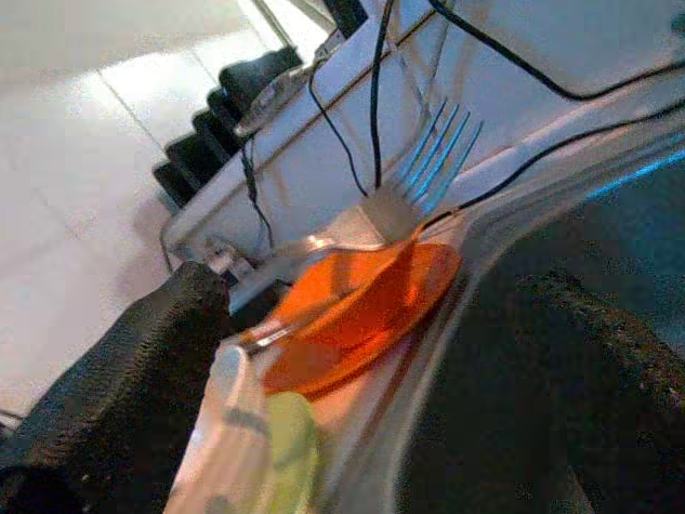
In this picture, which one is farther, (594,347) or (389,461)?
(389,461)

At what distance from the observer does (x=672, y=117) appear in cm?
35.0

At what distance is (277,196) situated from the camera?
0.653 m

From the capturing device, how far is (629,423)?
67 millimetres

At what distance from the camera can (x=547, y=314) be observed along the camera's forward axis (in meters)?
0.087

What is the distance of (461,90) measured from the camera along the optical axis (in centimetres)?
43.4

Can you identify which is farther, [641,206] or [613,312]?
[641,206]

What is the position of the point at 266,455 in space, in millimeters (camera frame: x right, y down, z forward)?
(-45, 117, 256)

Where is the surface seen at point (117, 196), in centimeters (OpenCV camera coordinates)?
(-44.3, -11.9, 85.0)

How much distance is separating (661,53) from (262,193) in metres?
0.501

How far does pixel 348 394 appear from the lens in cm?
33.2

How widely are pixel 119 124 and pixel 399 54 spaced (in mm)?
705

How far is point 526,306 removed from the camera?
9.4cm

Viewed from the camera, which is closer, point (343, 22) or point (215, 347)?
point (215, 347)

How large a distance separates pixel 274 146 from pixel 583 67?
370 millimetres

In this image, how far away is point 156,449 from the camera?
0.067 m

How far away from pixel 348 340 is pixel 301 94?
307 millimetres

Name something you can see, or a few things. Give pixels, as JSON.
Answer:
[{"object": "tines", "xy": [442, 160]}]
